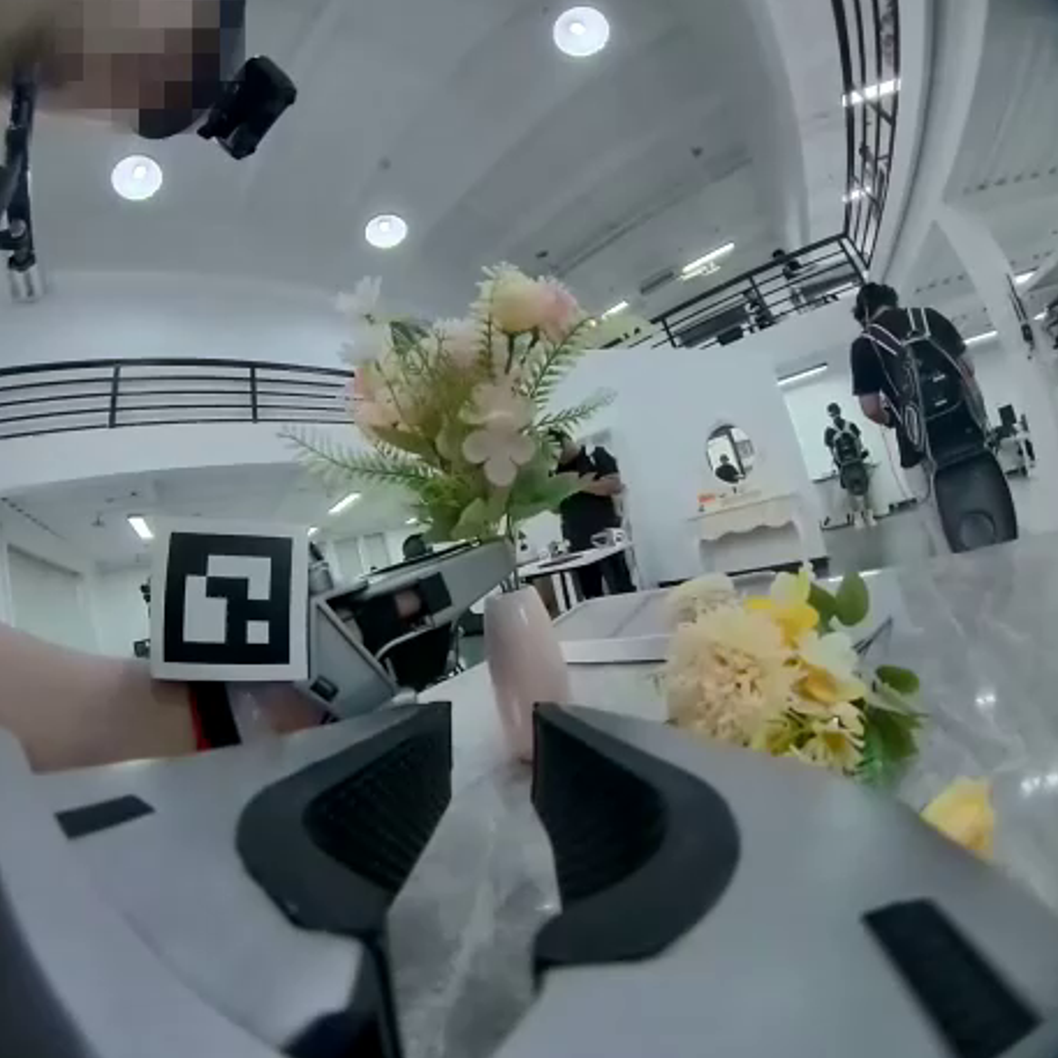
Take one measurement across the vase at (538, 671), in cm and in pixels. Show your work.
Physical span: about 5.5 cm
Endpoints: (490, 684), (567, 665)
Apparent span = sqrt((567 - 490)^2 + (684 - 665)^2) = 79 px
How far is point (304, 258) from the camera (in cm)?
366.7
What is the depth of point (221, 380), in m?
2.970
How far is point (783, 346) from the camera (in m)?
3.396
